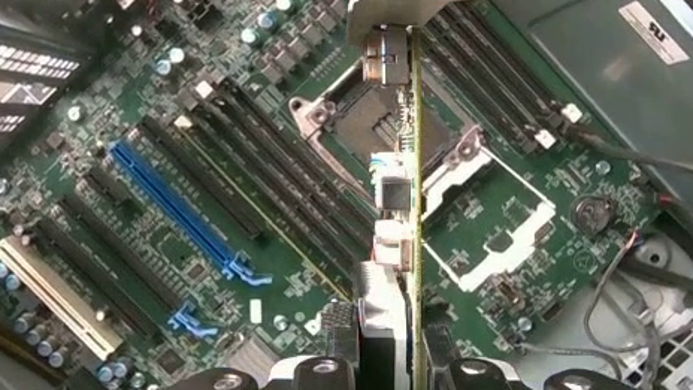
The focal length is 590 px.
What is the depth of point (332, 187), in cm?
32.7
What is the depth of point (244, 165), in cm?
32.8
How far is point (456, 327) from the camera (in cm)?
33.8
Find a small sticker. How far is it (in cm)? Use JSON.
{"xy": [635, 14], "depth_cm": 22.8}
